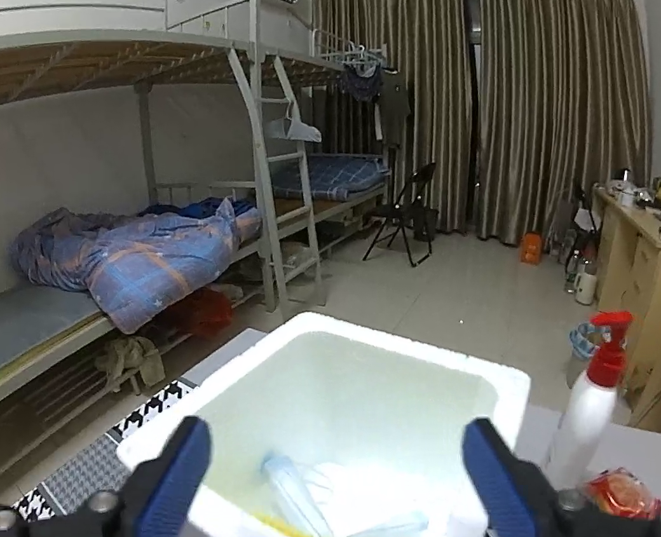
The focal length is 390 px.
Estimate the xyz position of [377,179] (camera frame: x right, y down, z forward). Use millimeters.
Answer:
(423, -823, 3511)

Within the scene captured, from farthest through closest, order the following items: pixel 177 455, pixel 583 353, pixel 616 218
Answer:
pixel 616 218
pixel 583 353
pixel 177 455

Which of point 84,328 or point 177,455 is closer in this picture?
point 177,455

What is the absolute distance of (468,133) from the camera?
11.039ft

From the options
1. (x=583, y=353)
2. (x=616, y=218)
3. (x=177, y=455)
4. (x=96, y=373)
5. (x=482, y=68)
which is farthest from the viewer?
(x=482, y=68)

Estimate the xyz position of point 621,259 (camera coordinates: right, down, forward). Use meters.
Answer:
(1.829, -0.120, 1.960)

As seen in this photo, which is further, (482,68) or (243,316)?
(482,68)

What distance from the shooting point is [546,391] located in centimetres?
150.3

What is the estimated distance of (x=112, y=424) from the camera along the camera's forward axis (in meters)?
1.341

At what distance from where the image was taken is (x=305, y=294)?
247.7cm

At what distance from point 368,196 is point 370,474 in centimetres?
323.4

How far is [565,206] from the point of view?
284.7cm

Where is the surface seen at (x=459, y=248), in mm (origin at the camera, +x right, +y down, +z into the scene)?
(1138, -197, 3322)

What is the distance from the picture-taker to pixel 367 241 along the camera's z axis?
348.5cm

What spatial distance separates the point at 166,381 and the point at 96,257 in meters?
0.670

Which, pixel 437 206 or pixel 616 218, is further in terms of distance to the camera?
pixel 437 206

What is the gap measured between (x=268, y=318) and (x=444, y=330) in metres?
0.988

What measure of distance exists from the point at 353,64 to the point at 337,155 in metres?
1.184

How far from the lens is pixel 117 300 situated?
48.25 inches

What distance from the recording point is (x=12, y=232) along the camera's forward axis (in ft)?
5.232

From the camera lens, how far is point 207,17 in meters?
2.504

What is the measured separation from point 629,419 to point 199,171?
3141 millimetres

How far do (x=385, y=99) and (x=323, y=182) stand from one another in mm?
936
